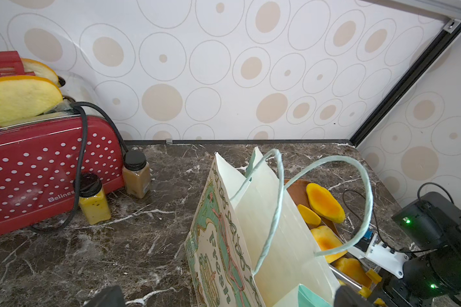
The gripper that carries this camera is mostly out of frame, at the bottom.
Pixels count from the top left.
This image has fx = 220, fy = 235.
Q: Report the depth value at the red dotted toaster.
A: about 31.9cm
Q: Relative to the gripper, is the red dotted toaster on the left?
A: yes
